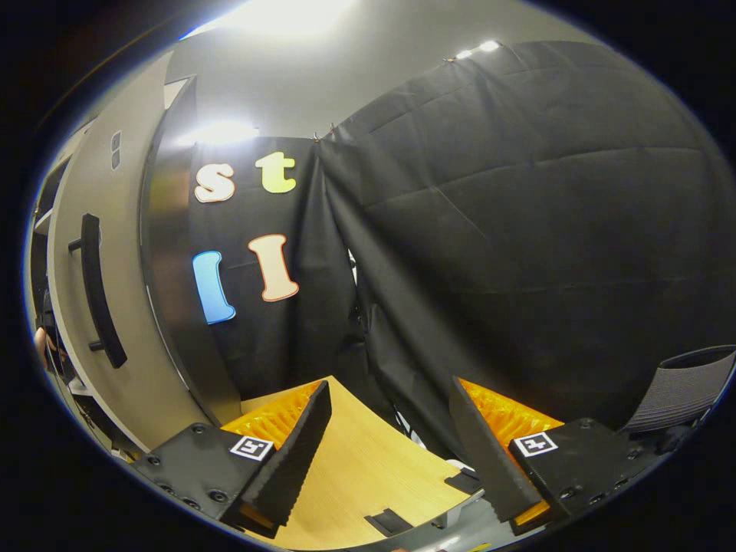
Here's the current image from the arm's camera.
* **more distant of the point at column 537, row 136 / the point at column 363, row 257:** The point at column 363, row 257
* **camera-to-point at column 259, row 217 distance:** 96 cm
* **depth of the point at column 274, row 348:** 91 cm
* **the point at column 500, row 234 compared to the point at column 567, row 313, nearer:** The point at column 567, row 313
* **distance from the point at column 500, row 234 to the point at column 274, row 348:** 92 cm
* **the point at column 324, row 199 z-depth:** 112 cm
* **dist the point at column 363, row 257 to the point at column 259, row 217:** 50 cm
